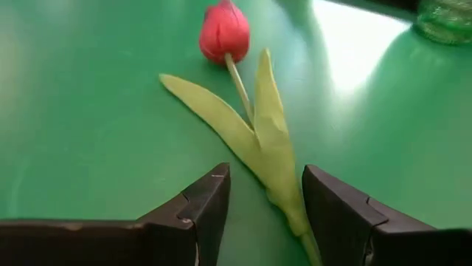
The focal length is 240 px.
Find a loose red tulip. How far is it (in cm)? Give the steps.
Location: (224, 33)
Endpoints: (200, 32), (249, 32)
Span in pixels = 249 - 200 = 49 px
True span ~ 3.0 cm
Distance from the camera = focal length * true span / span in pixels = 240 * 3.0 / 49 = 14.7 cm
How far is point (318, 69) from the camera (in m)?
0.178
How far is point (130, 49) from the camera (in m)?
0.166
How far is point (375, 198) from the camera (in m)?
0.113
